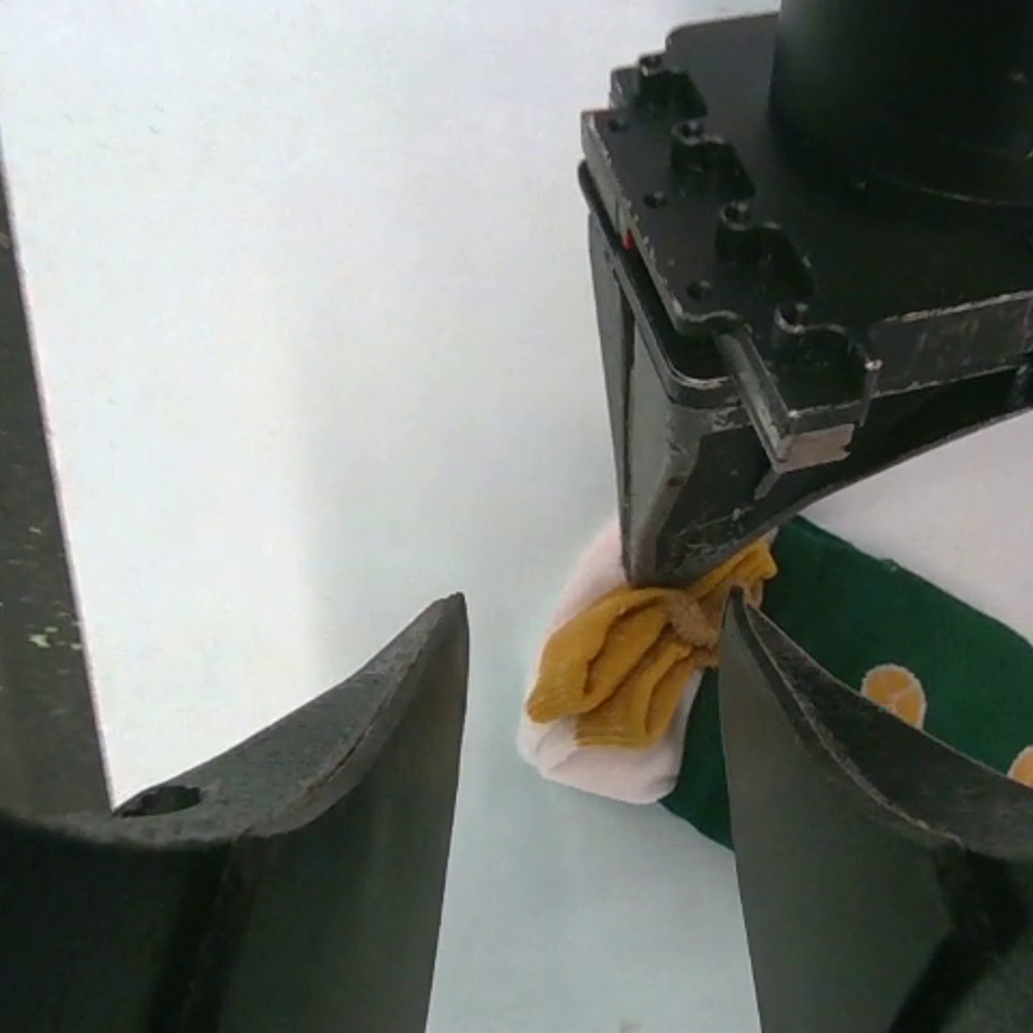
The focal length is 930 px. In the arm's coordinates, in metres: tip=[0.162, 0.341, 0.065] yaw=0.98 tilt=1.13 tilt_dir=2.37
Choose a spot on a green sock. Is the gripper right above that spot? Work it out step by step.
Green sock: pixel (876, 623)
Going straight down, the gripper lands at: (499, 643)
Error right in the image ≈ 0.090 m
Error up in the image ≈ 0.006 m
Image right, in the arm's axes = (cos(yaw), sin(yaw)) = (cos(0.98), sin(0.98)) = (0.557, 0.830)
Image up, in the arm's axes = (-sin(yaw), cos(yaw)) = (-0.830, 0.557)
Move = error right × image right + error up × image up = 0.090 × (0.557, 0.830) + 0.006 × (-0.830, 0.557) = (0.045, 0.078) m
Target = tip + move = (0.162, 0.341) + (0.045, 0.078) = (0.207, 0.419) m
Length of the move = √(0.045² + 0.078²) = 0.090 m
Lined up (within 0.02 m)? 0.090 ≥ 0.02, so no
